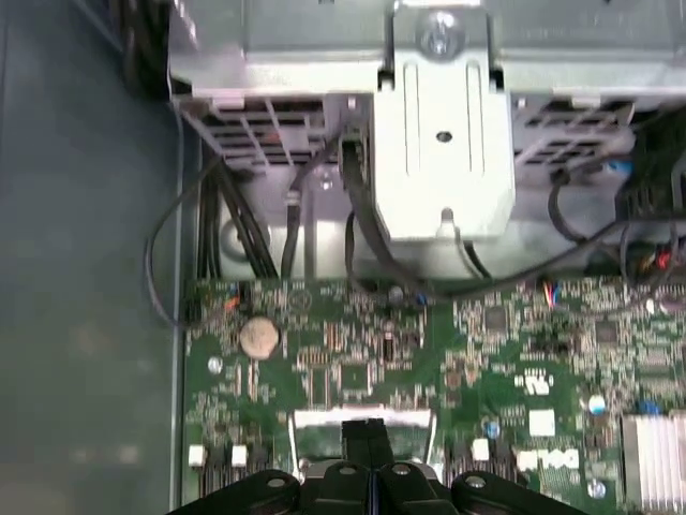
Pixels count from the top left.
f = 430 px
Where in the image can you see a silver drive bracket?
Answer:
column 442, row 162
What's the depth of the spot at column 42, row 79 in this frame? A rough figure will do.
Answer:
Around 12 cm.
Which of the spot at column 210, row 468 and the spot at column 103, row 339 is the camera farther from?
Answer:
The spot at column 210, row 468.
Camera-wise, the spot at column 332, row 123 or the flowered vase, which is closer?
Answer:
Can't see any flowered vase.
